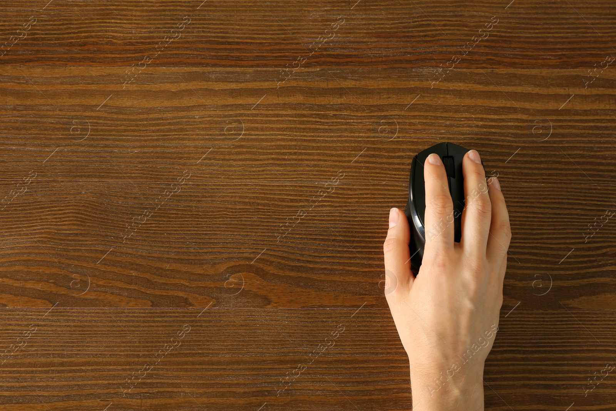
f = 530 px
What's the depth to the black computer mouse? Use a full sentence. Along the camera's viewing axis, the black computer mouse is 42.3 cm out.
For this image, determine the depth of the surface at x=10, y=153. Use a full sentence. The scene depth at the surface at x=10, y=153 is 46.5 cm.
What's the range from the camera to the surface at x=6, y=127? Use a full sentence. The distance between the lens and the surface at x=6, y=127 is 46.7 cm.
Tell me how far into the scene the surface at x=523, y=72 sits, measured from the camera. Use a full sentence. Looking through the camera, the surface at x=523, y=72 is about 46.9 cm away.
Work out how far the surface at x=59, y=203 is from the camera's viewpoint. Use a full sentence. The distance between the lens and the surface at x=59, y=203 is 46.2 cm.
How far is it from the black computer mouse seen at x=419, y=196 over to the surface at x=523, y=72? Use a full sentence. The 3D distance between the black computer mouse seen at x=419, y=196 and the surface at x=523, y=72 comes to 15.7 cm.
